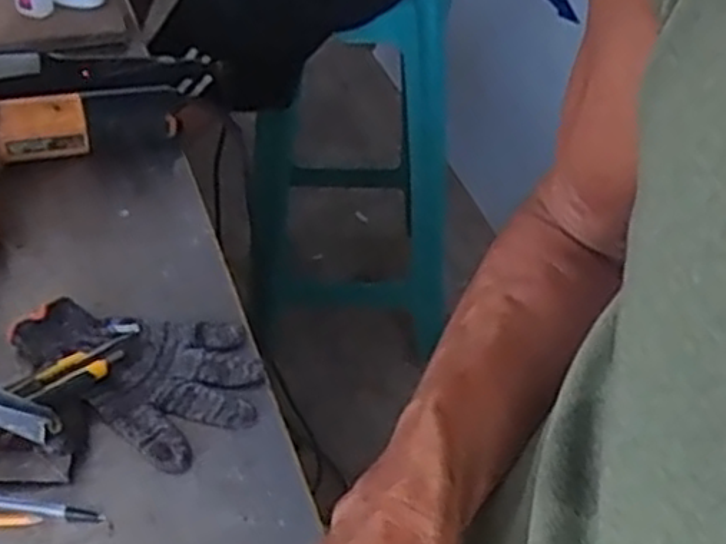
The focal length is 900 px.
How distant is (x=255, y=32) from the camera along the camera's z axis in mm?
1193

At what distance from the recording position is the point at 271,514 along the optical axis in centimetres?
60.4

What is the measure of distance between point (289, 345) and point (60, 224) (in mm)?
819

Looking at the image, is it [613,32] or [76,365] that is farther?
[76,365]

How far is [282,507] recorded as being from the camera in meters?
0.607

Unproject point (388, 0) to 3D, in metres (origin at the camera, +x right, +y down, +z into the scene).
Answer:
(0.036, -0.382, 1.294)

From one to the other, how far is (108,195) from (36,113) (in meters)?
0.101

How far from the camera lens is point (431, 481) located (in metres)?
0.320

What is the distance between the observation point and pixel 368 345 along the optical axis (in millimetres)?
1665

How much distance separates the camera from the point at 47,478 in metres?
0.610

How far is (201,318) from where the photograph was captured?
0.730 metres

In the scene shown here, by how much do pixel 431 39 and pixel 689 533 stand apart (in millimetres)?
1226

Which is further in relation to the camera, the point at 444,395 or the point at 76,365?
the point at 76,365

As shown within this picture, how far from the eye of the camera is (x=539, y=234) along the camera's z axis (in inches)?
17.04

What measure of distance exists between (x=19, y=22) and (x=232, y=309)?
0.534 m

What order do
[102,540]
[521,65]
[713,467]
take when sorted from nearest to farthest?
1. [713,467]
2. [102,540]
3. [521,65]

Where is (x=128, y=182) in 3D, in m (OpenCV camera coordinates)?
(-0.226, -0.086, 0.864)

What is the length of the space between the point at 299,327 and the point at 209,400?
94.1cm

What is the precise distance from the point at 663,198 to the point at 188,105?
2.344ft

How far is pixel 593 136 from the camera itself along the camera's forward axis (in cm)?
37.0

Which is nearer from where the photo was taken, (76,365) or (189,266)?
(76,365)

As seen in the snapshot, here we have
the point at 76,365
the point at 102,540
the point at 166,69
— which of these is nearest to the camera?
the point at 102,540

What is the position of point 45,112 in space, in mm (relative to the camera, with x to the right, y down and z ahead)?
(-299, -149, 846)
